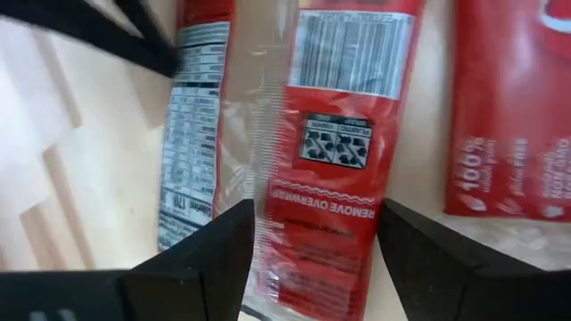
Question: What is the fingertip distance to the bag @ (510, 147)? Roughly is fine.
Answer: roughly 65 millimeters

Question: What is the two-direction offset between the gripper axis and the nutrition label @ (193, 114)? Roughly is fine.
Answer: To center the nutrition label @ (193, 114) on the tool axis, the gripper moves 50 millimeters left and 32 millimeters up.

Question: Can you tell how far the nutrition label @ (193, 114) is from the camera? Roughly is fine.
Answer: Maybe 121 millimeters.

